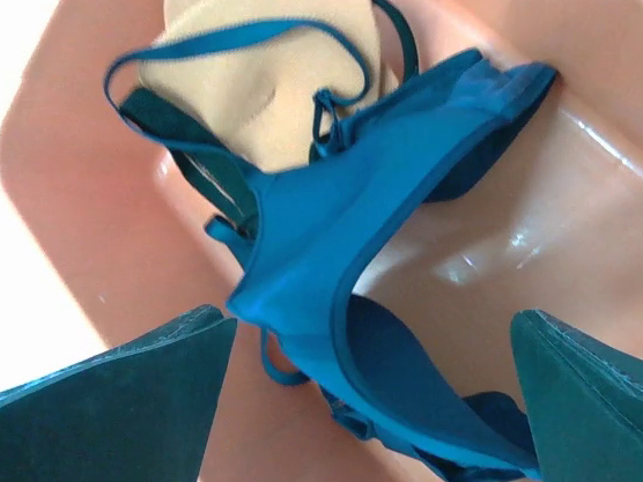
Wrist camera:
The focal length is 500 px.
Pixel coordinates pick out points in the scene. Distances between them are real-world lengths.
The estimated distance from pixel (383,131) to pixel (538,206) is 9.2 cm.
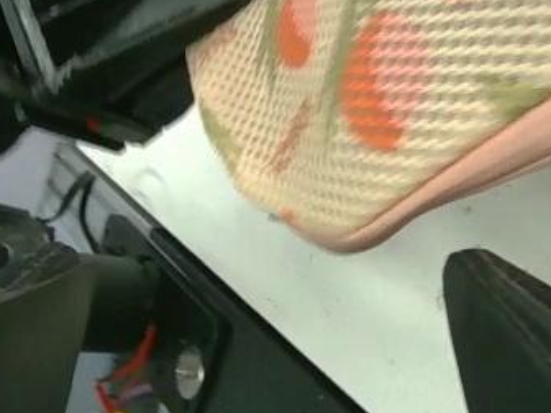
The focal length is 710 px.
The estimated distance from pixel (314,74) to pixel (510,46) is 5.3 cm.
